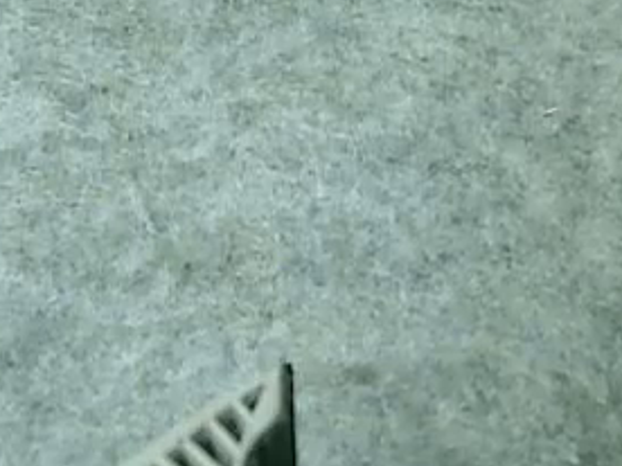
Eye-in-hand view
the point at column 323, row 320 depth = 19.5 cm
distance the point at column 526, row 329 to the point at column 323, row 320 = 4.0 cm
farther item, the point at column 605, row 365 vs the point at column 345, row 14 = the point at column 345, row 14
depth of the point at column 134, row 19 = 22.6 cm
